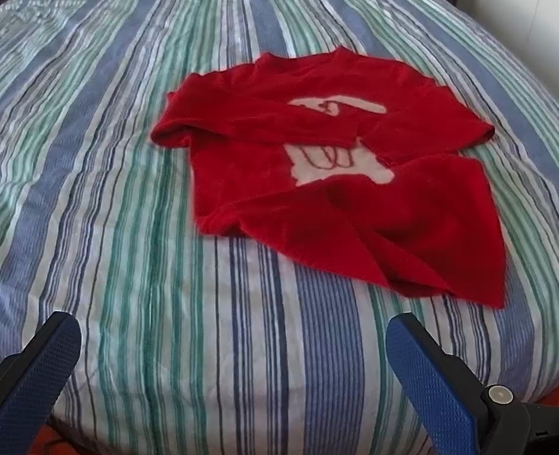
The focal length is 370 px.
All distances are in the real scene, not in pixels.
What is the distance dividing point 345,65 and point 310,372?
1.530 ft

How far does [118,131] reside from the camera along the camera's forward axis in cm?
46.5

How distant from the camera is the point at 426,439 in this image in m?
0.310

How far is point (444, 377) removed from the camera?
82 millimetres

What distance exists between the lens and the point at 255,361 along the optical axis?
0.300m

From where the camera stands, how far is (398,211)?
36.6 cm

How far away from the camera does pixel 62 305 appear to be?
306 mm

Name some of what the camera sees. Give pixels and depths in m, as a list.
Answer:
- striped bed (92, 148): 0.441 m
- small red sweater (330, 166): 0.425 m

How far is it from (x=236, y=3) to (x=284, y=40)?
0.300 meters

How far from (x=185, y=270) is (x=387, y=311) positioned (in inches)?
7.65

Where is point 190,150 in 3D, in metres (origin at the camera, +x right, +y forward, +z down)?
(-0.107, 0.428, -0.093)

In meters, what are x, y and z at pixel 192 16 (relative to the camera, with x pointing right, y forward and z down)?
(-0.188, 0.729, -0.485)

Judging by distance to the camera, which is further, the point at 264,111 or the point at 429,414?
the point at 264,111

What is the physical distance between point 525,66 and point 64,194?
90.0 centimetres

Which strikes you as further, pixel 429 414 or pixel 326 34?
pixel 326 34

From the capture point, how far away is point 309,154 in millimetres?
434

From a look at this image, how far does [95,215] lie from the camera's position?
37.5 cm

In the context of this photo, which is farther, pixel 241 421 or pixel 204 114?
pixel 204 114
